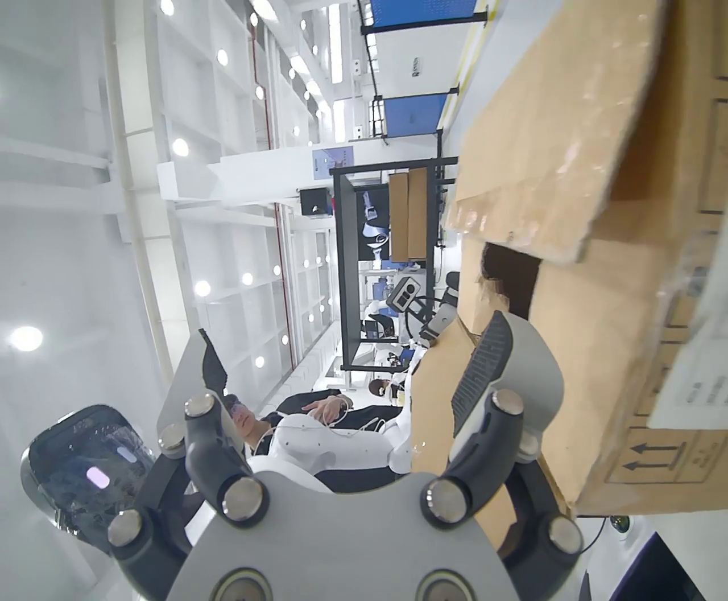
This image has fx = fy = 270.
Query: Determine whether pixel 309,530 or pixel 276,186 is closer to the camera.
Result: pixel 309,530
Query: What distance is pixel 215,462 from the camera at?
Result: 6.7 cm
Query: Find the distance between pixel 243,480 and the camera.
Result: 6.1 cm
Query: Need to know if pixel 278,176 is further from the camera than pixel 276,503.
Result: yes
